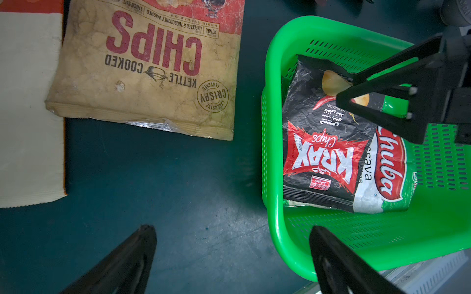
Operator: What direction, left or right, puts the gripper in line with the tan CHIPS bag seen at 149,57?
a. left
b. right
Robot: a
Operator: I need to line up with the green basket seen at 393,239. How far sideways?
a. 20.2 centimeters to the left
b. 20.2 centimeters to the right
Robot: b
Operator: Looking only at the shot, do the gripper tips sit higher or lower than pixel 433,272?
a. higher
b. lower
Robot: a
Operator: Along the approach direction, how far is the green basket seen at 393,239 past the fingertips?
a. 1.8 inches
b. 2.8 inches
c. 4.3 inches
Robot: b
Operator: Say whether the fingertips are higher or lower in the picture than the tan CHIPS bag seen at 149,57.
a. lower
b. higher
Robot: a
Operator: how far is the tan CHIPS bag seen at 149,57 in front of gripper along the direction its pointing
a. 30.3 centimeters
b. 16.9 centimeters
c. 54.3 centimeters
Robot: b
